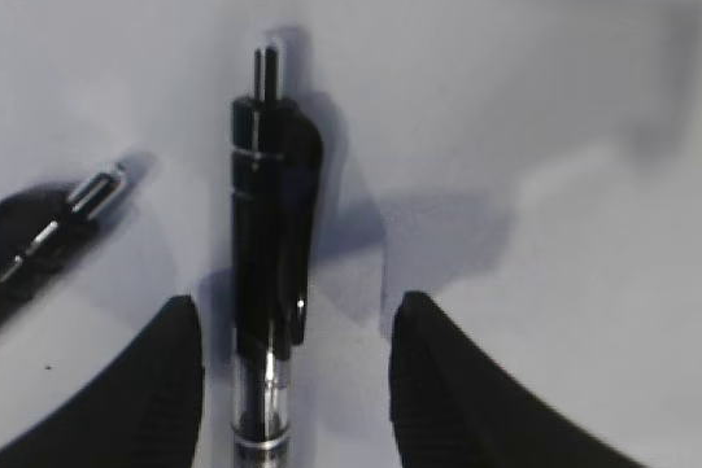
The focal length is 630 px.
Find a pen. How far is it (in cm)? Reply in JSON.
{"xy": [278, 145], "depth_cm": 10.8}
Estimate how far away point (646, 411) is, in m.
0.141
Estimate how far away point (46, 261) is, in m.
0.110
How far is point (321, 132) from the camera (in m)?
0.115
